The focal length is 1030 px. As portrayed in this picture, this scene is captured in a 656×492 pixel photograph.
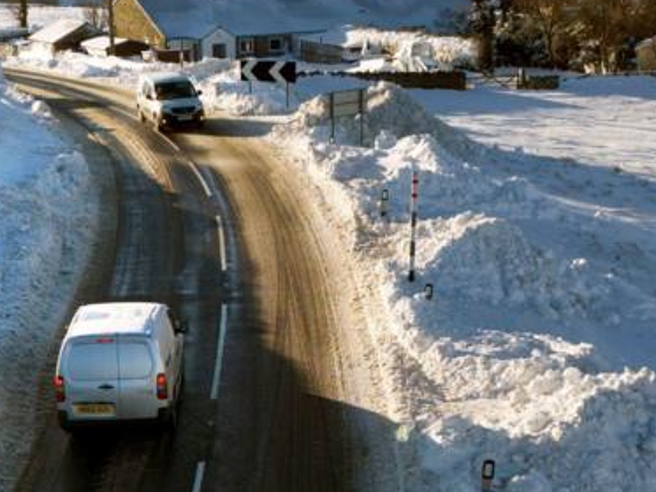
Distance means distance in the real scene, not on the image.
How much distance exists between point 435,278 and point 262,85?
2608cm

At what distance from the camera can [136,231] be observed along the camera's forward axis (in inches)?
997

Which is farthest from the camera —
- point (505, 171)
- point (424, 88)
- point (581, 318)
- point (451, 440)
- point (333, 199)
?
point (424, 88)

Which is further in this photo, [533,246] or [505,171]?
[505,171]

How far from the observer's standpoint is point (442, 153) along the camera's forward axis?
101ft

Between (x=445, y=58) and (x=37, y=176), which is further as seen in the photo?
(x=445, y=58)

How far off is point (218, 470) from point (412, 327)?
17.9 feet

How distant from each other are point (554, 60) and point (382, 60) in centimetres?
1148

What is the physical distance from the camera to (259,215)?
26.6 meters

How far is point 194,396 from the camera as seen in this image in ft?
53.7

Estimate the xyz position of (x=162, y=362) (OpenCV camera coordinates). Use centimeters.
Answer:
(-239, 168, 1465)

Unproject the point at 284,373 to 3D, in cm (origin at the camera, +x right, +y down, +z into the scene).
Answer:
(-76, 215, 1722)

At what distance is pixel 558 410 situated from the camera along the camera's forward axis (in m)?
14.3

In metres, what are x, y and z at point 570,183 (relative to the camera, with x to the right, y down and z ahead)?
(7.98, -2.00, 35.15)

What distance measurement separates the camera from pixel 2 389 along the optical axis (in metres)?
16.0

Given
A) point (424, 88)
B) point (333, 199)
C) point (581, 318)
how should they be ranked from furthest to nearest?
point (424, 88)
point (333, 199)
point (581, 318)

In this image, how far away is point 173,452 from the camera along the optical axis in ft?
47.7

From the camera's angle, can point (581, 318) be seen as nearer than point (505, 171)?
Yes

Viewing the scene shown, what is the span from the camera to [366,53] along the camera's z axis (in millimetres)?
69786

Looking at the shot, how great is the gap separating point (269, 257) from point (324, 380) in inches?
266

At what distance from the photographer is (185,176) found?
3095cm

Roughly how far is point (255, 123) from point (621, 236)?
55.3ft

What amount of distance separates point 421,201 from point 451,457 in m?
12.9
